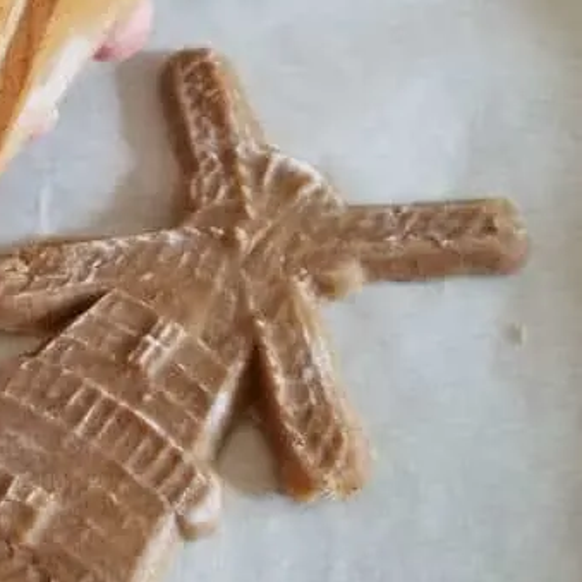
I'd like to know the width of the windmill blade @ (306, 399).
1.2 cm
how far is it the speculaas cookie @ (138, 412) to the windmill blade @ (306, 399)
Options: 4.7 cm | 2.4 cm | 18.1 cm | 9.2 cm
2.4 cm
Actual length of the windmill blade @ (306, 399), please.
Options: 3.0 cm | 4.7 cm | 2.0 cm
3.0 cm
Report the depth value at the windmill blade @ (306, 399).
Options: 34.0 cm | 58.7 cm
34.0 cm
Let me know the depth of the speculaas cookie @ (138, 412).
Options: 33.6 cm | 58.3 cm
33.6 cm
